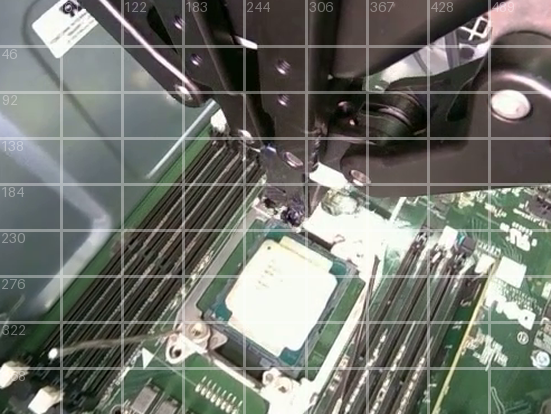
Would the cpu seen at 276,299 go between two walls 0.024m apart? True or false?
False.
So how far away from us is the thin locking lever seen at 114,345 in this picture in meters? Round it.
0.20
